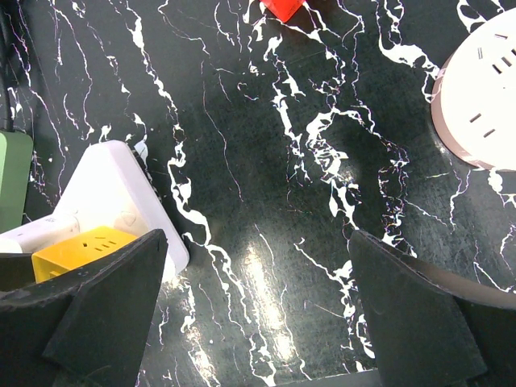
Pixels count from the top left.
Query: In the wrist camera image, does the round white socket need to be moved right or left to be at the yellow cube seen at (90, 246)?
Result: Left.
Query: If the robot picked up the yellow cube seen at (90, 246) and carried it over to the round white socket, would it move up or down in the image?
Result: Up.
